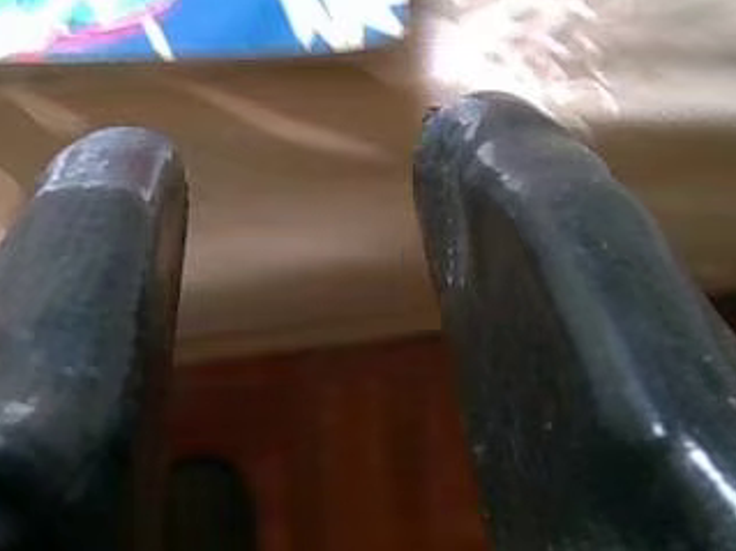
Q1. Work out how far the spot at (658, 100) is from the camera's viewpoint.
A: 13cm
B: 6cm
C: 29cm
D: 63cm
A1. C

Q2. How much distance separates the camera from the spot at (388, 429)?
A: 42cm
B: 74cm
A2. B

Q3. Compared with the spot at (610, 8), is the spot at (624, 252) closer to the camera?
A: Yes
B: No
A3. A

